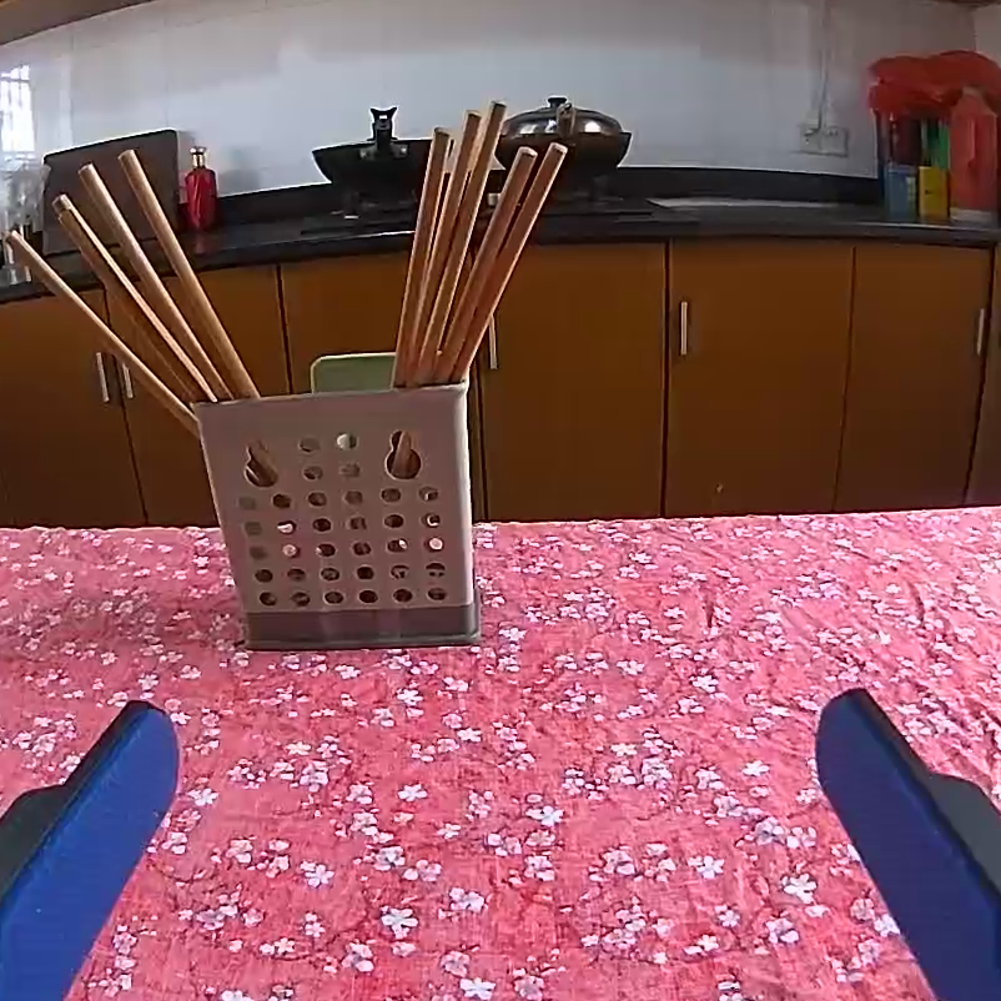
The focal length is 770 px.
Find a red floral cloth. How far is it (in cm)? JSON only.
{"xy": [497, 962], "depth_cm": 23.1}
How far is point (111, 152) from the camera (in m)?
1.808
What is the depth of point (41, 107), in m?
1.792
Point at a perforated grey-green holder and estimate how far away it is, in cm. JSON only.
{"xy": [345, 496], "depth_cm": 38.2}
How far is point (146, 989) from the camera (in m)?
0.209
